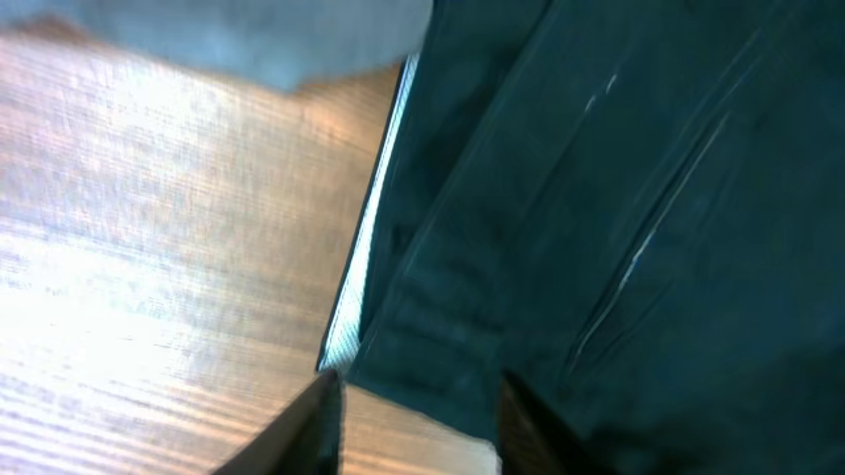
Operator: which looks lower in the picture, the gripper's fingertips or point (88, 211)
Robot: the gripper's fingertips
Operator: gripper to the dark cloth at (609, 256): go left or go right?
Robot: right
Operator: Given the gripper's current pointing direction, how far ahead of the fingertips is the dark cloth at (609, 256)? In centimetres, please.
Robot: approximately 10.7 cm
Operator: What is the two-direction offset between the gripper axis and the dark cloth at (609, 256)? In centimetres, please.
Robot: right by 8.9 cm / down by 2.4 cm
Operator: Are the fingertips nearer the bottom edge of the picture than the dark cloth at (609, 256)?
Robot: yes
